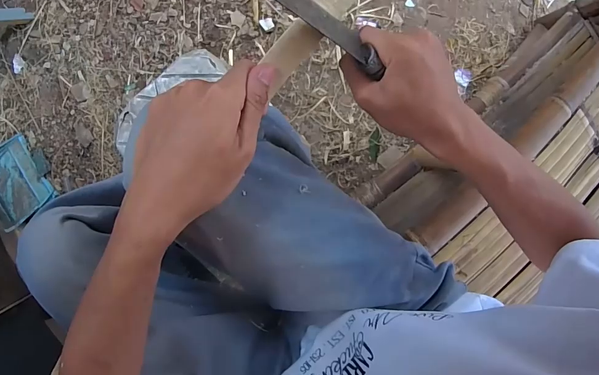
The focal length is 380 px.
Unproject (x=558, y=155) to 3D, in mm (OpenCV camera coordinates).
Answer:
(445, -40, 544)

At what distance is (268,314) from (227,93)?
0.845 feet

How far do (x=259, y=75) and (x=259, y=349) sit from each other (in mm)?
278

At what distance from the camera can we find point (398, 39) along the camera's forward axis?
251mm

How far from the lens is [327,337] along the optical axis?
1.128 ft

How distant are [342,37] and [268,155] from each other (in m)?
0.11

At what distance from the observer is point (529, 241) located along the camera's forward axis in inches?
12.03

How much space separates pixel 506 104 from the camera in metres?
0.92

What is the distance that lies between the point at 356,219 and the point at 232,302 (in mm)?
154

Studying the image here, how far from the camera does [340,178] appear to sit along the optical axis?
1172 mm

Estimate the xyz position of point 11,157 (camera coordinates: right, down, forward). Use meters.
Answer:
(-1.074, -0.061, 1.112)

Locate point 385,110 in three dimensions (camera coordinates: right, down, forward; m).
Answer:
(0.065, -0.057, 0.275)

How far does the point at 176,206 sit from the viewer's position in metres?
0.22

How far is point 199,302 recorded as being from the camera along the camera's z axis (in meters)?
0.35

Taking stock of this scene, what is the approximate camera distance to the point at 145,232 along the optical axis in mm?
216

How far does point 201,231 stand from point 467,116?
22.9 centimetres

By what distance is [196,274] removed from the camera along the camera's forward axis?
0.41 metres
